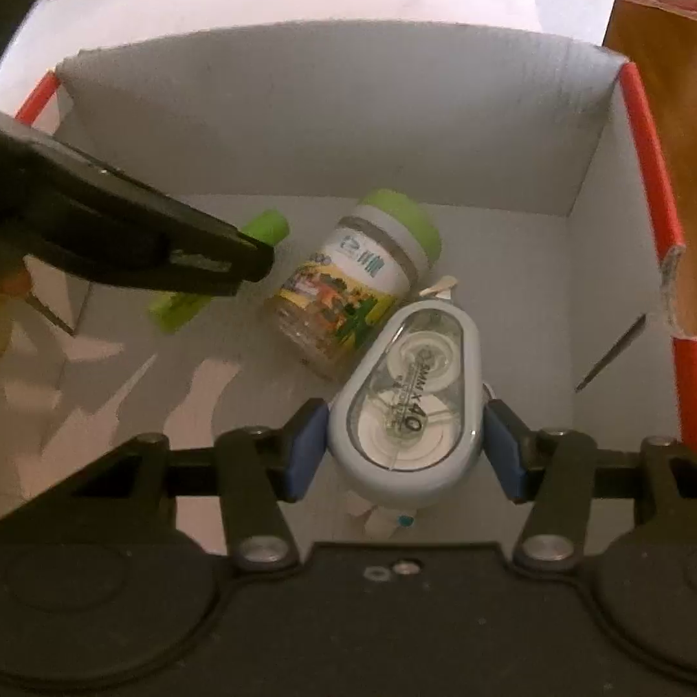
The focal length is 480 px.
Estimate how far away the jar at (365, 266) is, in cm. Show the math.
Physical span ~ 8.0 cm
Edges: (296, 347), (418, 206)
Apparent span = sqrt((418 - 296)**2 + (347 - 206)**2) = 186 px
Depth = focal length * physical span / apparent span = 480 * 8.0 / 186 = 20.6 cm
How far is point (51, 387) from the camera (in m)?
0.210
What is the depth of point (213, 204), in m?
0.267
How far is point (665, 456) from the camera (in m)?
0.080
